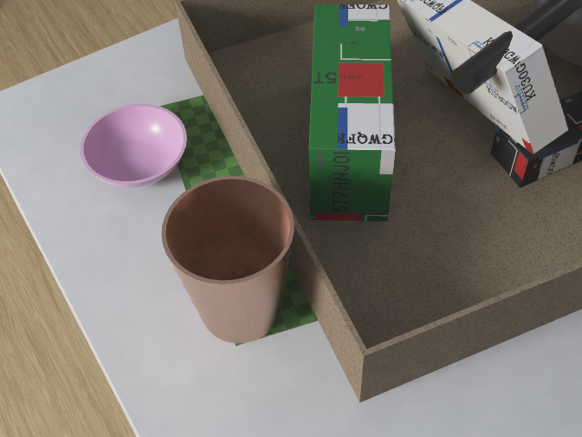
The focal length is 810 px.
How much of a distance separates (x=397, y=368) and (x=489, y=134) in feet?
0.882

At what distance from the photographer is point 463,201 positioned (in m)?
0.699

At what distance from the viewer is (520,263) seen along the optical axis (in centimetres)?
66.1

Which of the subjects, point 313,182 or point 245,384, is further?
point 313,182

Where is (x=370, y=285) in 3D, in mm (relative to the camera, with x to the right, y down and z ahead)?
(63, 54, 653)

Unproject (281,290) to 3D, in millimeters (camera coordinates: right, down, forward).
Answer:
(-7, 52, 591)

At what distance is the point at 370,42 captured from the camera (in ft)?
2.248

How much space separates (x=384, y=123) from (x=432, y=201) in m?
0.104

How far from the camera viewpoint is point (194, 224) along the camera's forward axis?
0.599 metres

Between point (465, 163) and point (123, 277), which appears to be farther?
point (465, 163)

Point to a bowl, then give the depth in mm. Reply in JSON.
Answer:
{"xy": [133, 145], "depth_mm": 746}

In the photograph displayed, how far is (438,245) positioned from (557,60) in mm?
257

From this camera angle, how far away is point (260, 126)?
759 millimetres

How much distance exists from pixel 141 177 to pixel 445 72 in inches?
11.45

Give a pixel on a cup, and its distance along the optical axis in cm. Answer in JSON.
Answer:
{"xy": [231, 248], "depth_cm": 63.7}

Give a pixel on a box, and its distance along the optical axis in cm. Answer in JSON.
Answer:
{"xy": [515, 79], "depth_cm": 61.0}

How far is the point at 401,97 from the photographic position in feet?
2.541

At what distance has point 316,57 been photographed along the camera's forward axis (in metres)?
0.676

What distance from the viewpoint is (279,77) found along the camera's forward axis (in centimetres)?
79.6

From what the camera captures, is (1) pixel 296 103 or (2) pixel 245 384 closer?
(2) pixel 245 384
